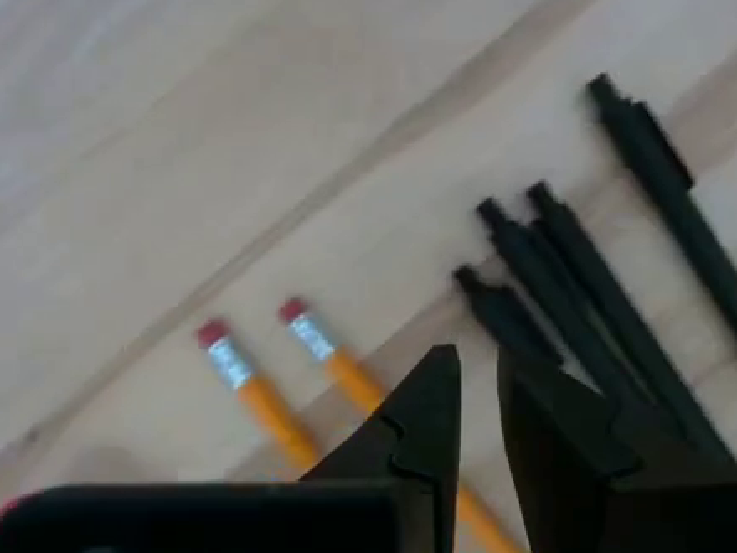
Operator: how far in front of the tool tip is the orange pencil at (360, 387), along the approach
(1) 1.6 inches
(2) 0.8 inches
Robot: 1
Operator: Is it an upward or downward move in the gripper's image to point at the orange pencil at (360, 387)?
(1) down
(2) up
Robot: 1
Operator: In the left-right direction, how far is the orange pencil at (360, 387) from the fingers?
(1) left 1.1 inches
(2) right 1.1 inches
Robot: 1
